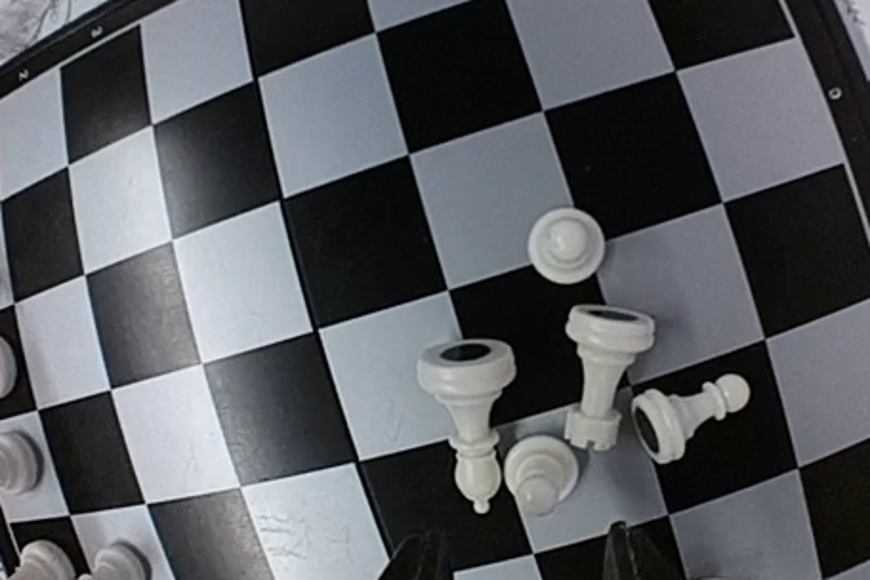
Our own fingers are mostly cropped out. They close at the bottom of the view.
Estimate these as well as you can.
lateral delta fingertips to the white pawn at pixel 8,464
Measure in cm. Answer in JSON. Positive means right. -> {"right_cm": -14.3}
How far must the fingertips go to be at the chessboard at pixel 268,182? Measure in cm. Answer in JSON. -> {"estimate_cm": 10.2}
From the fingertips, how far forward (along the gripper axis) is the white pawn at pixel 8,464? Measure in cm. Answer in JSON. -> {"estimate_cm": 3.3}
